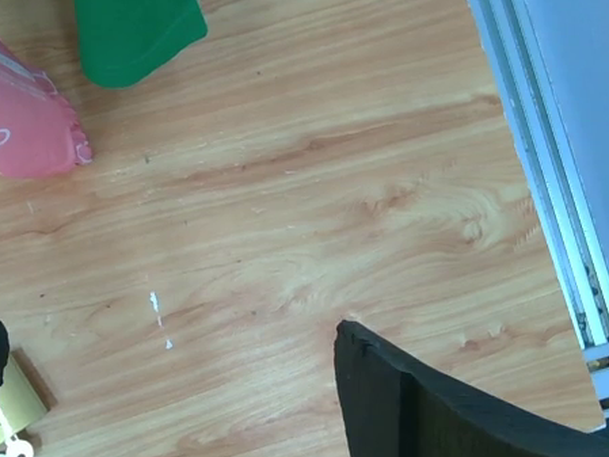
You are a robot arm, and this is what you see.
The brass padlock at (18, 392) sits 36.7 cm from the camera.
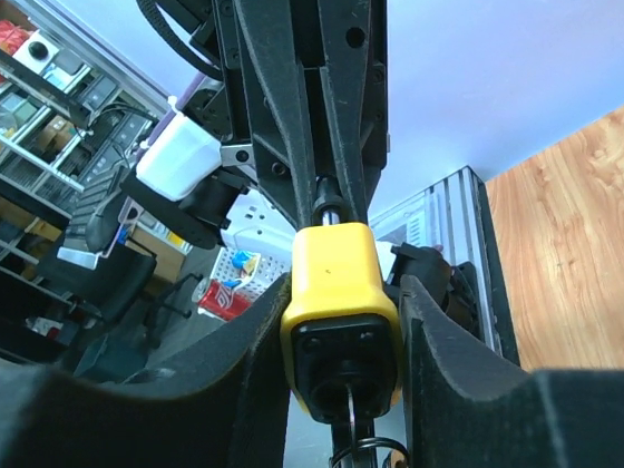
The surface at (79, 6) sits 69.7 cm from the camera.
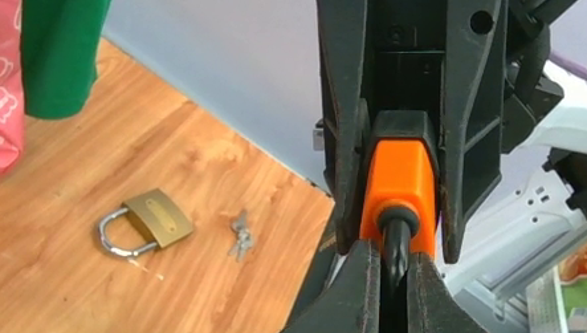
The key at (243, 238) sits 73.1 cm from the camera.
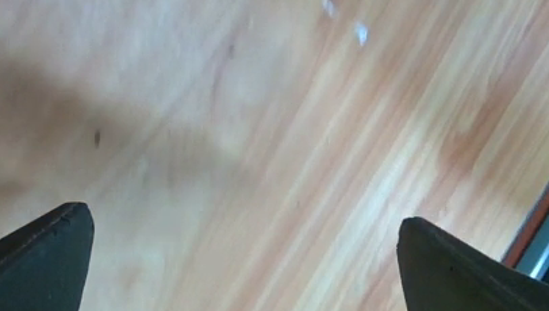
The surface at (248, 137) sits 19.0 cm from the camera.
